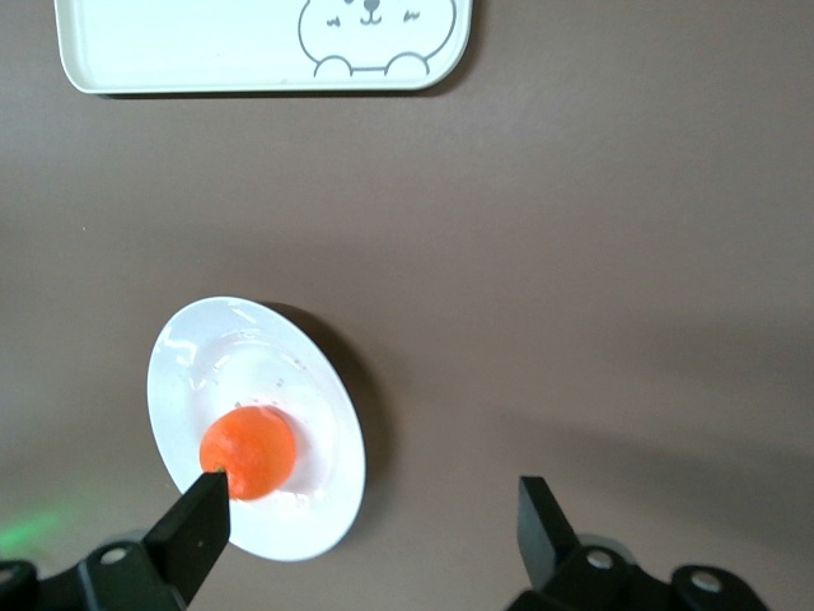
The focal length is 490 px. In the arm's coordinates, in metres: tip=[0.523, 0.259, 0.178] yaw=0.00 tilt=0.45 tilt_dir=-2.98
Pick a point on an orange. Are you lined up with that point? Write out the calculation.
Orange: at (249, 444)
Going straight down, the gripper lands at: (509, 349)
Error right in the image ~ -0.183 m
Error up in the image ~ -0.080 m
Image right, in the arm's axes = (cos(yaw), sin(yaw)) = (cos(0.00), sin(0.00)) = (1.000, 0.000)
Image up, in the arm's axes = (-sin(yaw), cos(yaw)) = (0.000, 1.000)
Move = error right * image right + error up * image up = -0.183 * (1.000, 0.000) + (-0.080) * (0.000, 1.000) = (-0.183, -0.080) m
New position = tip + move = (0.523, 0.259) + (-0.183, -0.080) = (0.340, 0.179) m
Distance to move = sqrt((-0.183)**2 + (-0.080)**2) = 0.200 m
Lined up (within 0.02 m)? 0.200 >= 0.02, so no
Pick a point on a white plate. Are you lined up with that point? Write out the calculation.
White plate: at (145, 45)
Going straight down, the gripper lands at: (509, 349)
Error right in the image ~ -0.306 m
Error up in the image ~ 0.230 m
Image right, in the arm's axes = (cos(yaw), sin(yaw)) = (cos(0.00), sin(0.00)) = (1.000, 0.000)
Image up, in the arm's axes = (-sin(yaw), cos(yaw)) = (0.000, 1.000)
Move = error right * image right + error up * image up = -0.306 * (1.000, 0.000) + 0.230 * (0.000, 1.000) = (-0.306, 0.230) m
New position = tip + move = (0.523, 0.259) + (-0.306, 0.230) = (0.217, 0.489) m
Distance to move = sqrt((-0.306)**2 + 0.230**2) = 0.383 m
Lined up (within 0.02 m)? 0.383 >= 0.02, so no
